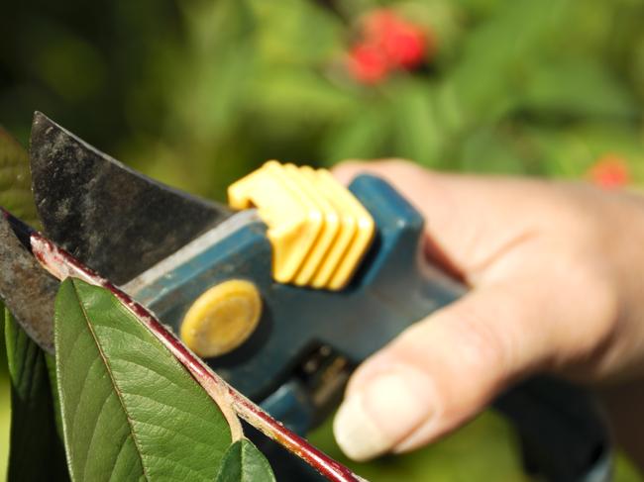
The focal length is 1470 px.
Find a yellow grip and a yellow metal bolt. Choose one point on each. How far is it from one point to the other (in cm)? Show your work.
Yellow grip: pixel (307, 223), depth ≈ 30.8 cm
Yellow metal bolt: pixel (222, 318), depth ≈ 31.1 cm
Difference in the image plane ≈ 2.7 cm
Depth difference = 31.1 - 30.8 = 0.3 cm
Distance = √(difference in the image plane² + depth difference²) = √(2.7² + 0.3²) = 2.7 cm
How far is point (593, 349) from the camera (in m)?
0.406
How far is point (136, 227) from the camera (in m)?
0.299
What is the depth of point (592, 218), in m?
0.429
